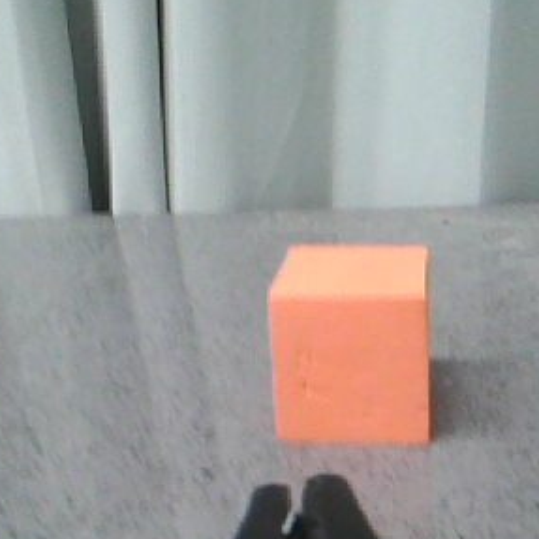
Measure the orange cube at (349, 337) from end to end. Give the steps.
Physical span ≈ 8.2 cm
Edges: (349, 246), (349, 442)
Span in pixels = 442 − 246 = 196 px
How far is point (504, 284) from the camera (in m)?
0.520
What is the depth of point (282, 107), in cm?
67.5
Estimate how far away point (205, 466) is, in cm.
35.4
